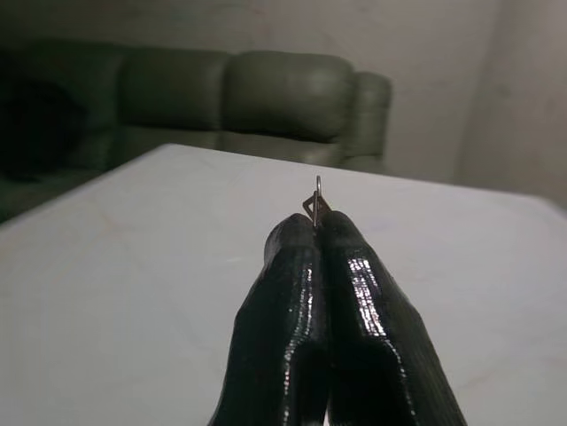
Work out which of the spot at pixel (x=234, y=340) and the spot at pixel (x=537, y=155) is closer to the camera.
spot at pixel (x=234, y=340)
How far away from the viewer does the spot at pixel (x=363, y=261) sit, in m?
0.069
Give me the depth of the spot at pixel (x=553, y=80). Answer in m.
0.885
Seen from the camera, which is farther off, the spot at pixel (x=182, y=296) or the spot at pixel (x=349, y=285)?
spot at pixel (x=182, y=296)
